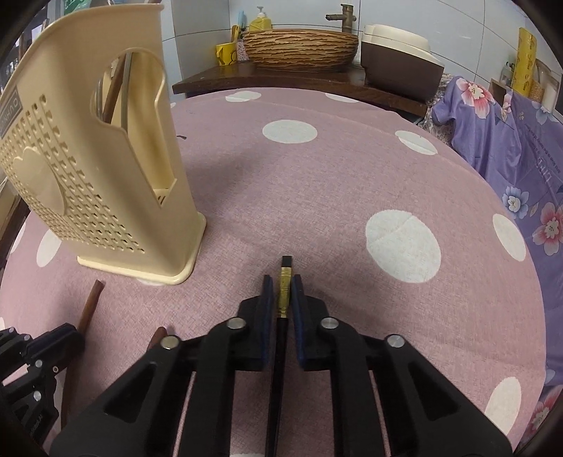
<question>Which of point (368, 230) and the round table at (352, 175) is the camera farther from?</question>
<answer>The round table at (352, 175)</answer>
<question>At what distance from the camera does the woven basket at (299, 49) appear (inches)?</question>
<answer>16.9 inches</answer>
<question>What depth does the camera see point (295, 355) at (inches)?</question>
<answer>4.0 inches</answer>
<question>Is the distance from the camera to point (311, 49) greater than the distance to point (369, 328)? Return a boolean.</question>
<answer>True</answer>
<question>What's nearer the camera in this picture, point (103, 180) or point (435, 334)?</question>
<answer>Point (103, 180)</answer>
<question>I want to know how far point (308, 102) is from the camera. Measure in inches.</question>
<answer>12.8 inches</answer>
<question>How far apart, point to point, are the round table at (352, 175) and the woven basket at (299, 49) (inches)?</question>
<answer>19.2 inches</answer>
